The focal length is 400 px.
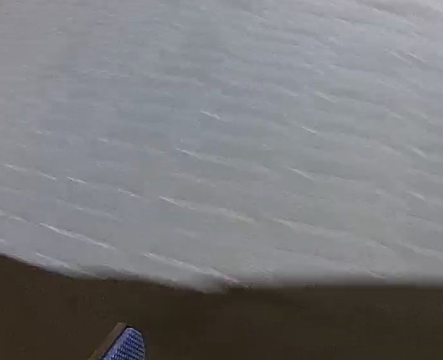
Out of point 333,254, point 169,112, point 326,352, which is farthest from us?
point 169,112

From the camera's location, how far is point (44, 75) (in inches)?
13.17

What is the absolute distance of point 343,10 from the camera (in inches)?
13.29

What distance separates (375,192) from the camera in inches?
8.00

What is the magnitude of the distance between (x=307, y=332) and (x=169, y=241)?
0.085 m

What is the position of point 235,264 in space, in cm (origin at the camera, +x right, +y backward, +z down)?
(0.6, -18.9, 4.0)

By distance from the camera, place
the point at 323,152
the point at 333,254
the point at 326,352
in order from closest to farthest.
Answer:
1. the point at 326,352
2. the point at 333,254
3. the point at 323,152

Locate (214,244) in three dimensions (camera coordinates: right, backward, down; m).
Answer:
(-0.004, -0.198, 0.032)

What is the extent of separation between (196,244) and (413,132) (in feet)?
0.492

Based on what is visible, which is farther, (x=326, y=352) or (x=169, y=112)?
(x=169, y=112)

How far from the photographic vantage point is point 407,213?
0.192 m

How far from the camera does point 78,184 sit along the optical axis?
0.239 metres

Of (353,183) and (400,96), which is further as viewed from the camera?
(400,96)

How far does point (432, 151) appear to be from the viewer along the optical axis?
0.711ft

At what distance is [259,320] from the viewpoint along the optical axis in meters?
0.160

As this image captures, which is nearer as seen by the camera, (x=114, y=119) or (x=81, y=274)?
(x=81, y=274)

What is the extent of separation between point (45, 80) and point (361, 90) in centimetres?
26.6

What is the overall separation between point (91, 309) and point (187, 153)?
107mm

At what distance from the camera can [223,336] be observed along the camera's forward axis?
15.8 cm

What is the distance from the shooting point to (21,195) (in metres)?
0.243

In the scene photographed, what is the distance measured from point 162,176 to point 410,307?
0.152 meters

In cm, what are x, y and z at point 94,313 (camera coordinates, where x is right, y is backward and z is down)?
(-6.3, -17.7, 6.1)

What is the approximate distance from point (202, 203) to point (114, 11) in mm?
286
